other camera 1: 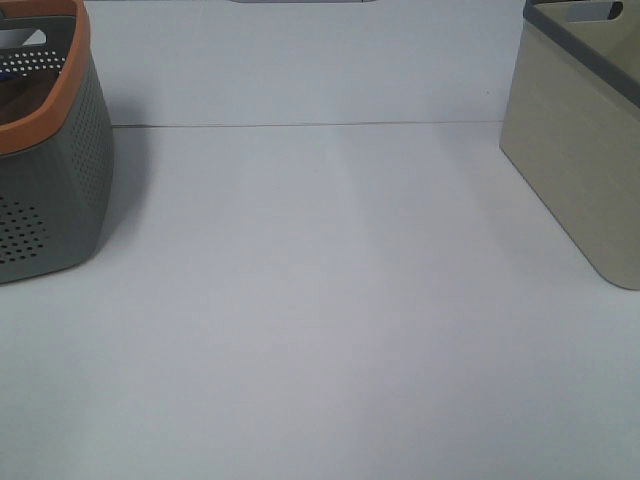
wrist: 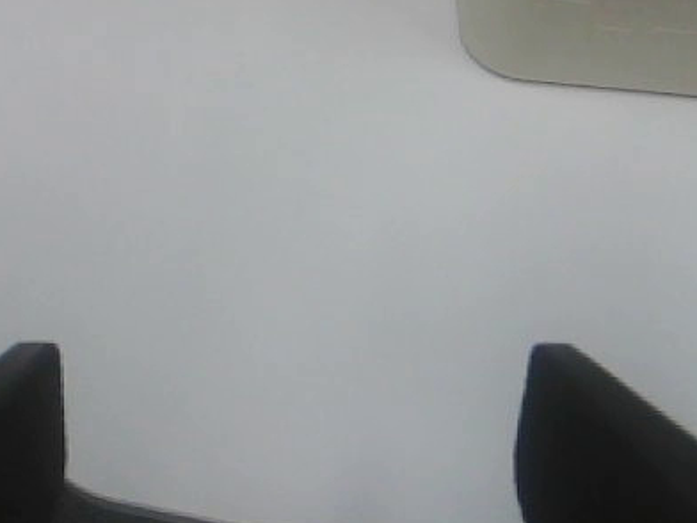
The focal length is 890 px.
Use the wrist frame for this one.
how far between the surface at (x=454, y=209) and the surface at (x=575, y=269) Approx. 4.8 cm.
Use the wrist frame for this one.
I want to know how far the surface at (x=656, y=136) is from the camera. Approx. 36.9 cm.
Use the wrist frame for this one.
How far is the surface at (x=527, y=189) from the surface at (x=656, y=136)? Approx. 6.5 cm.
